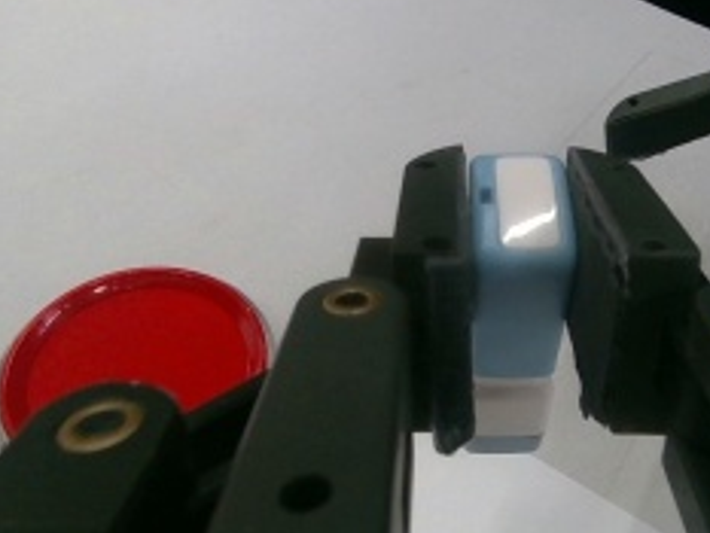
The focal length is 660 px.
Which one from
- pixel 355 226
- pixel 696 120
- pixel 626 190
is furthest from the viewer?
pixel 355 226

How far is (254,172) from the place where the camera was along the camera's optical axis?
292 mm

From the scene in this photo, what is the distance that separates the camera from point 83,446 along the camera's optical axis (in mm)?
63

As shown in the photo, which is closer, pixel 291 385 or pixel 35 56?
pixel 291 385

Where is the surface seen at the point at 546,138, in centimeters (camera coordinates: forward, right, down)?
(32.0, 9.6, -6.4)

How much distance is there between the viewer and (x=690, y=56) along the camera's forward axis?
0.379 metres

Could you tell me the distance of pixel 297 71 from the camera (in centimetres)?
34.1

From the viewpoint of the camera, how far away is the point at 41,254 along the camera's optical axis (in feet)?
0.848

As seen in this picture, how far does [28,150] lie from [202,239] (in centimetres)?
8.5

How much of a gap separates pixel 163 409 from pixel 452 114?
28.3cm

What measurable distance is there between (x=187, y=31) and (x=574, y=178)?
0.970 feet

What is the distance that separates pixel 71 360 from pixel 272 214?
94 mm

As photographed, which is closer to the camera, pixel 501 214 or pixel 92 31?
pixel 501 214

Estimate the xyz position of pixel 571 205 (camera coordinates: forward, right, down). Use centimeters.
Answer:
(10.4, 3.5, -1.0)

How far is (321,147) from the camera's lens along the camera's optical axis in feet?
1.001

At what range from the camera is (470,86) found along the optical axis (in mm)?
343

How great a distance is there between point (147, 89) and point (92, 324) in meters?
0.140

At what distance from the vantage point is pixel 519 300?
4.04 inches

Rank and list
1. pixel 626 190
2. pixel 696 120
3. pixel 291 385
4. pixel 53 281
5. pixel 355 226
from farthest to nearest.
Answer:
pixel 355 226, pixel 53 281, pixel 696 120, pixel 626 190, pixel 291 385

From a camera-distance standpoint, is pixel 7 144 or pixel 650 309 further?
pixel 7 144

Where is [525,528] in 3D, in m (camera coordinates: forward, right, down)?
(0.197, 0.052, 0.081)

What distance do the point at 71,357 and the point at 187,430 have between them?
16.3 cm

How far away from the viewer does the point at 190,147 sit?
11.79 inches
